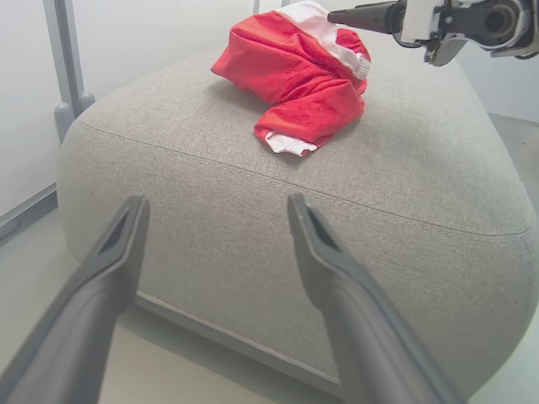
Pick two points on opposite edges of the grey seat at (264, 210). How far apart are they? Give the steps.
Physical size ≈ 52.9 cm
Opposite edges: (59, 202), (535, 222)
Apparent size = sqrt((535 - 59)^2 + (222 - 202)^2) = 476 px
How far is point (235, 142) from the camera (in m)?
0.37
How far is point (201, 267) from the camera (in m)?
0.39
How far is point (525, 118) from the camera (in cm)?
122.6
